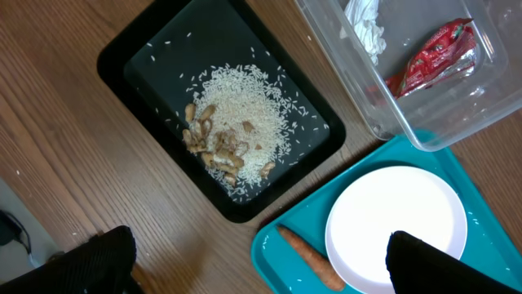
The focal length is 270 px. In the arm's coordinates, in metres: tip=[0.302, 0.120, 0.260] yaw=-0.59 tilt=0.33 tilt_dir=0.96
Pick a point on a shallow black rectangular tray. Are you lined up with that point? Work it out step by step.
Shallow black rectangular tray: at (143, 81)
Spot straight below the gripper: (260, 148)
Gap right in the picture ≈ -0.154 m
Gap up in the picture ≈ 0.088 m
Picture right, in the arm's axes = (cos(yaw), sin(yaw)) = (cos(-0.59), sin(-0.59)) = (0.831, -0.556)
Picture up, in the arm's axes = (-sin(yaw), cos(yaw)) = (0.556, 0.831)
Move = gap right · picture right + gap up · picture up = -0.154 · (0.831, -0.556) + 0.088 · (0.556, 0.831) = (-0.079, 0.159) m
Target = tip + move = (0.302, 0.120) + (-0.079, 0.159) = (0.223, 0.279) m
Length of the move = √((-0.079)² + 0.159²) = 0.178 m
Lined up (within 0.02 m)? 0.178 ≥ 0.02, so no
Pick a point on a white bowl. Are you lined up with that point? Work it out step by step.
White bowl: at (400, 198)
Spot straight below the gripper: (260, 148)
Gap right in the picture ≈ 0.188 m
Gap up in the picture ≈ -0.065 m
Picture right, in the arm's axes = (cos(yaw), sin(yaw)) = (cos(-0.59), sin(-0.59)) = (0.831, -0.556)
Picture up, in the arm's axes = (-sin(yaw), cos(yaw)) = (0.556, 0.831)
Move = gap right · picture right + gap up · picture up = 0.188 · (0.831, -0.556) + (-0.065) · (0.556, 0.831) = (0.120, -0.159) m
Target = tip + move = (0.302, 0.120) + (0.120, -0.159) = (0.422, -0.039) m
Length of the move = √(0.120² + (-0.159)²) = 0.199 m
Lined up (within 0.02 m)? 0.199 ≥ 0.02, so no
